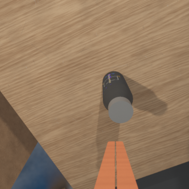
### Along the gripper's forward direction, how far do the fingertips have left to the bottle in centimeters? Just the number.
9.8

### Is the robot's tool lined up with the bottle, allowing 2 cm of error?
yep

